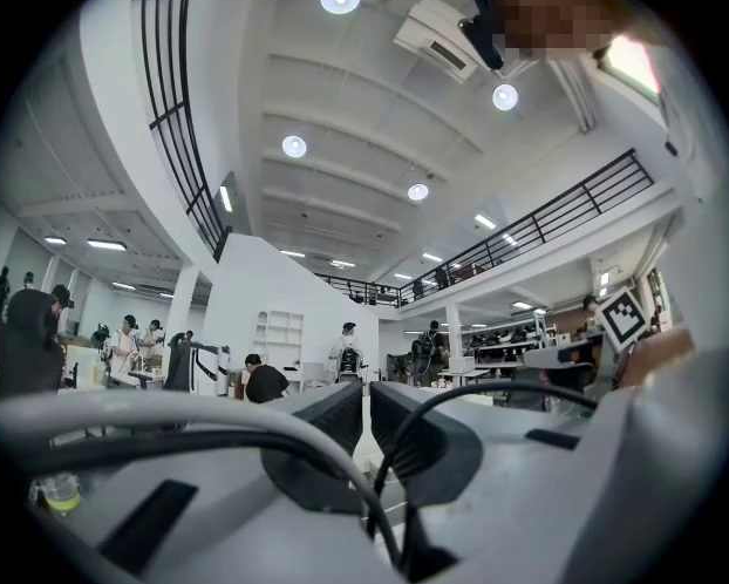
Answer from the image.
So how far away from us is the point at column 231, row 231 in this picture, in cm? 368.3 cm.
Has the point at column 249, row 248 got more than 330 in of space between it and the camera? No.
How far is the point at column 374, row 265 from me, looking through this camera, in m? 9.038 m.
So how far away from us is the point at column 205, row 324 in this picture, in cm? 280.2 cm.
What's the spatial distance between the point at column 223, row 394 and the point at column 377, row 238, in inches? 289.7 in.
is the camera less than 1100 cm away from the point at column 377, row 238 Yes.
